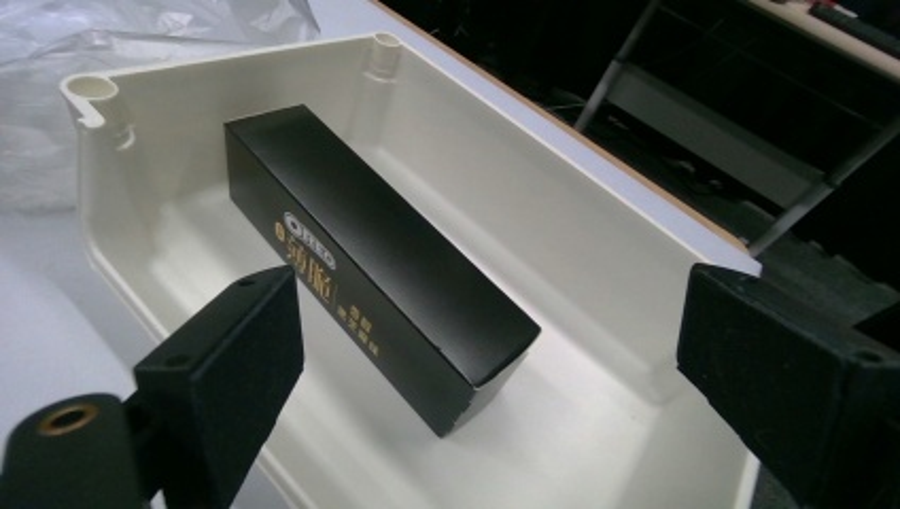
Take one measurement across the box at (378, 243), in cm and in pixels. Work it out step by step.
True span ≈ 6.7 cm
Opposite edges: (318, 297), (415, 212)
Span in the image = √((415 - 318)² + (297 - 212)²) = 129 px
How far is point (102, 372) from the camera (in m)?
0.194
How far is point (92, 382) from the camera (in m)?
0.190
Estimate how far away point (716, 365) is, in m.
0.084
